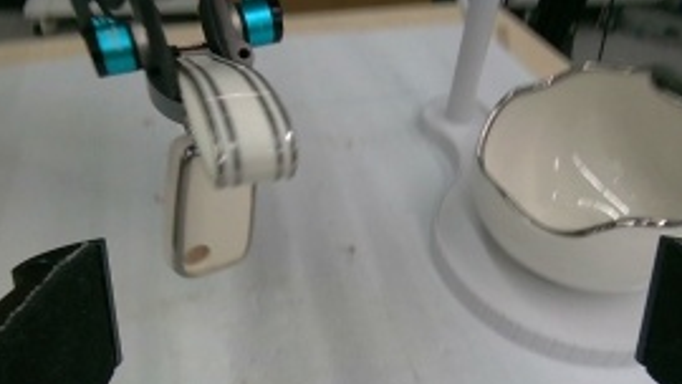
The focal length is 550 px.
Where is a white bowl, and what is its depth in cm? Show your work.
Location: (610, 168)
Endpoints: (560, 281), (651, 78)
Span in the image = √((651 − 560)² + (281 − 78)²) = 222 px
Real span ≈ 12.5 cm
Depth = focal length × real span / span in the image = 550 × 12.5 / 222 = 31.0 cm
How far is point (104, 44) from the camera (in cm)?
16.7
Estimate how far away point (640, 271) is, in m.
0.268
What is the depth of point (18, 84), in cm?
48.1
